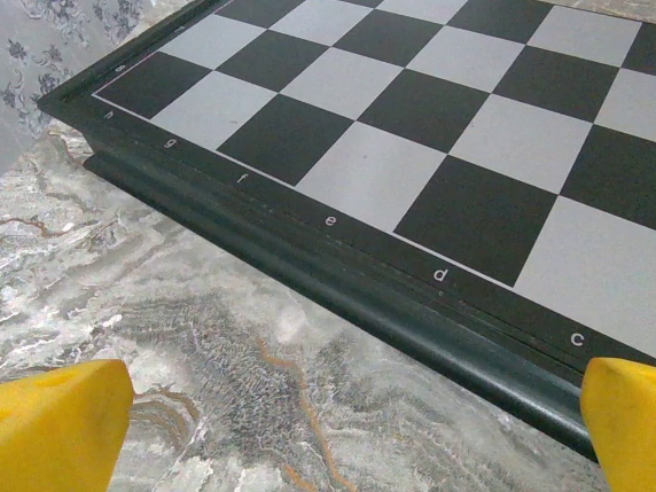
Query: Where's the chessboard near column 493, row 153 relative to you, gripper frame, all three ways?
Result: Right by 2.0 inches, up by 0.9 inches, forward by 3.4 inches.
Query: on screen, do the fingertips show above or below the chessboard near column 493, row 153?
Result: Below.
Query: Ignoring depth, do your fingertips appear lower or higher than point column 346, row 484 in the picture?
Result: Higher.
